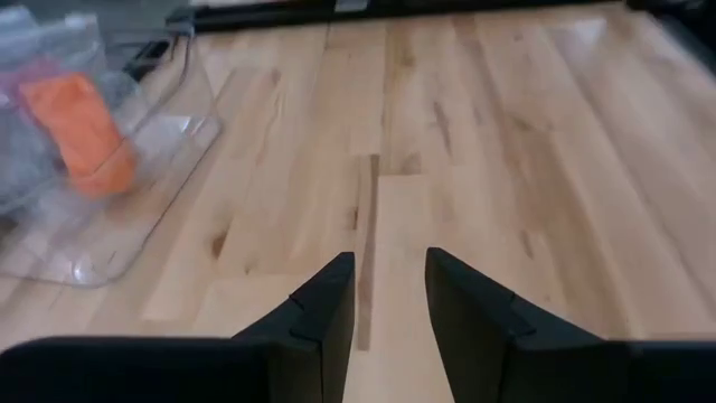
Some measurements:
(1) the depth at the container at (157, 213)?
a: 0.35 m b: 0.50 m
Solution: a: 0.35 m
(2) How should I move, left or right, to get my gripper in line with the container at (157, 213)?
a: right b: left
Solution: b: left
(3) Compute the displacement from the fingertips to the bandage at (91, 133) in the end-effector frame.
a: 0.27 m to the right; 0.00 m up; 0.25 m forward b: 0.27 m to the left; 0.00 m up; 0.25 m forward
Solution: b: 0.27 m to the left; 0.00 m up; 0.25 m forward
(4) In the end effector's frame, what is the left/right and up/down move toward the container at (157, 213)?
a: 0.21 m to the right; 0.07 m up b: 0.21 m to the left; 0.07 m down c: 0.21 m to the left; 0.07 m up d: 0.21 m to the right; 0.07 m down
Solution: b: 0.21 m to the left; 0.07 m down
